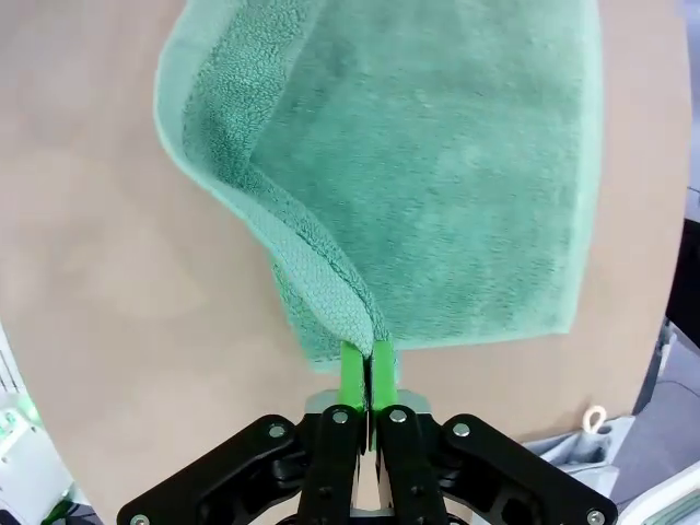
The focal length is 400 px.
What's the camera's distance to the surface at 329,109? Depth: 214 millimetres.
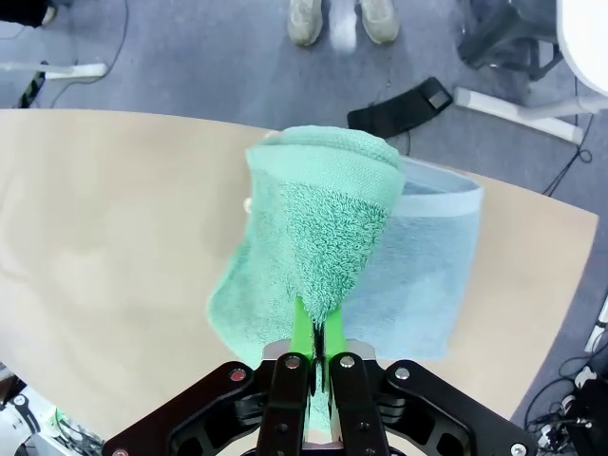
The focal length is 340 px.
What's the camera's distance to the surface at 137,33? Depth: 1213 millimetres.
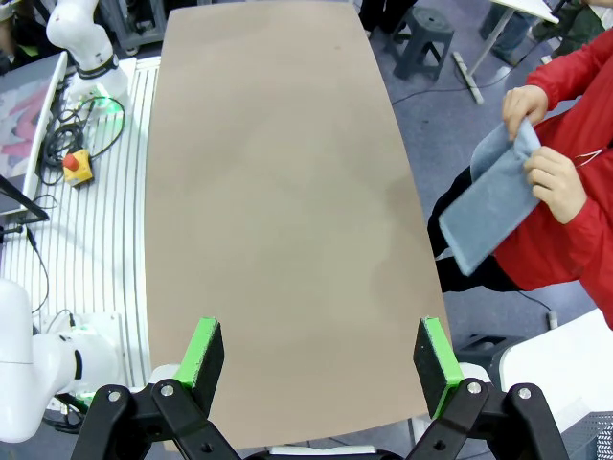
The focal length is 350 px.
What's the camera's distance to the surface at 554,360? Depth: 685 millimetres.
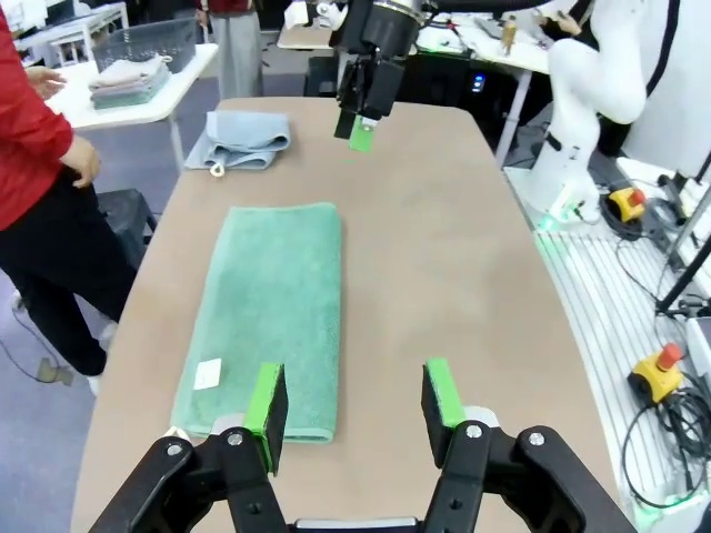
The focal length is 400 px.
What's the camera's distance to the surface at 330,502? Depth: 342 millimetres.
